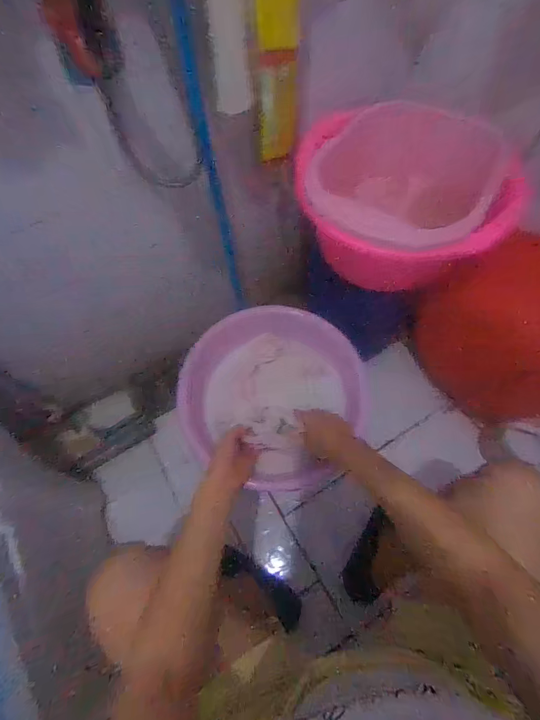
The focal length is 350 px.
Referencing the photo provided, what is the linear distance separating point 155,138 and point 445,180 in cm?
58.2

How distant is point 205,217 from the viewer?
0.67 metres

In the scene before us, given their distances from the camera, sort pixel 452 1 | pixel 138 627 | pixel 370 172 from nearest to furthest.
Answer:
1. pixel 138 627
2. pixel 452 1
3. pixel 370 172

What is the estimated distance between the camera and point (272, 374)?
2.375 ft

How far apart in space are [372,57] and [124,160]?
18.80 inches

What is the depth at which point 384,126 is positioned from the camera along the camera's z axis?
2.340ft

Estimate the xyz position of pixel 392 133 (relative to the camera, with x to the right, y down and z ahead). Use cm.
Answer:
(25.0, -46.2, 71.8)

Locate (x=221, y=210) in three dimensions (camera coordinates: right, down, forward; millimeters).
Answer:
(-94, -289, 680)

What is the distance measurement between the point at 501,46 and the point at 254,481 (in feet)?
2.63

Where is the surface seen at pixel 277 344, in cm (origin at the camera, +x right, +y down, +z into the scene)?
(1.5, -3.3, 72.6)

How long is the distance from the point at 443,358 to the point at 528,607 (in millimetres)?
519

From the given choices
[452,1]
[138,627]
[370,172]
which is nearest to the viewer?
[138,627]

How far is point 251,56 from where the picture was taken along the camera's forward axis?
0.49 m

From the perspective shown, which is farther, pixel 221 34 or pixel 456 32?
pixel 456 32

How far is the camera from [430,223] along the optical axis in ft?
2.63

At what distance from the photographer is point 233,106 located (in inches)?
21.20

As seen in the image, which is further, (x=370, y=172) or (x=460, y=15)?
(x=370, y=172)

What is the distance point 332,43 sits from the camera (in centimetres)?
61.2

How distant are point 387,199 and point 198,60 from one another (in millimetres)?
494

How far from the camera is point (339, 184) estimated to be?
800mm

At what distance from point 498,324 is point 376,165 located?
425 mm

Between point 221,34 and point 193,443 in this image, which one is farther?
point 193,443

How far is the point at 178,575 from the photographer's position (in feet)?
1.61
